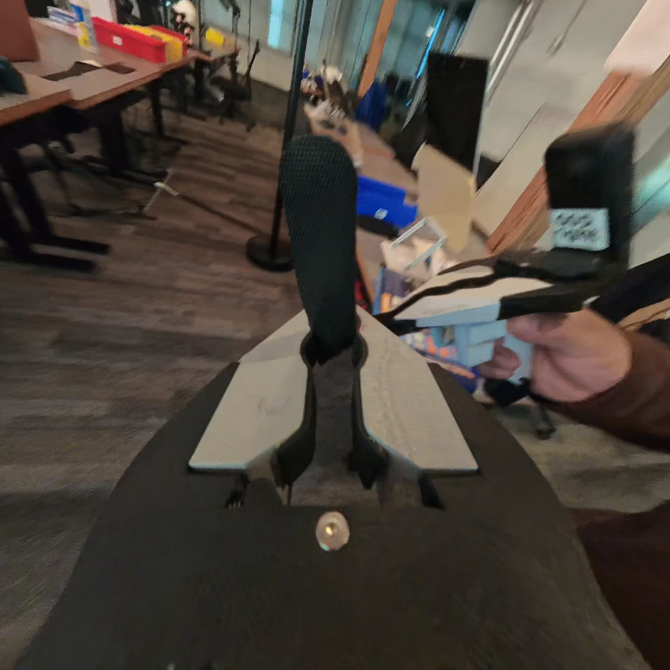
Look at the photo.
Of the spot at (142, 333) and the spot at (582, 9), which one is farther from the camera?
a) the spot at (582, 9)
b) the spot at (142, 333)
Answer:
a) the spot at (582, 9)
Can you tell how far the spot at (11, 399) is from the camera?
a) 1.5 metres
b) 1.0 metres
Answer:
b) 1.0 metres
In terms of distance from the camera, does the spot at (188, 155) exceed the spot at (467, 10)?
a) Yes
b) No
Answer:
b) No
